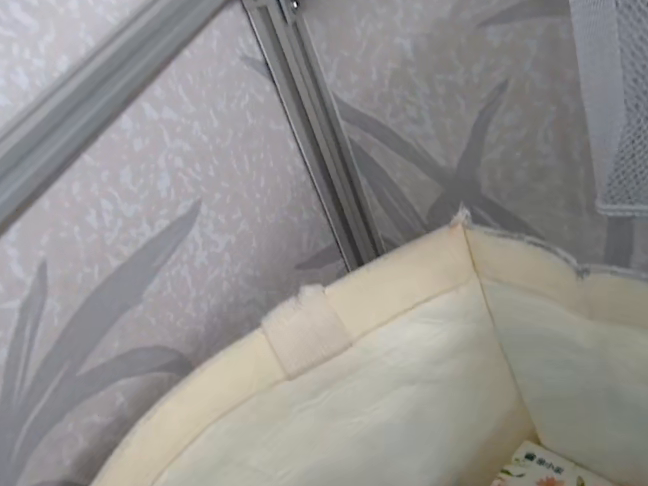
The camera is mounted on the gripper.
Camera distance of point (x=27, y=370)? Report lengths in millimeters. Digits only.

424

Between point (x=578, y=402) and point (x=391, y=158), what's the distance? Report lengths in millimeters. Digits only.

350

Where along the depth axis is point (x=210, y=368), counting from the camera? Report lengths in millimeters. Digits only.

349

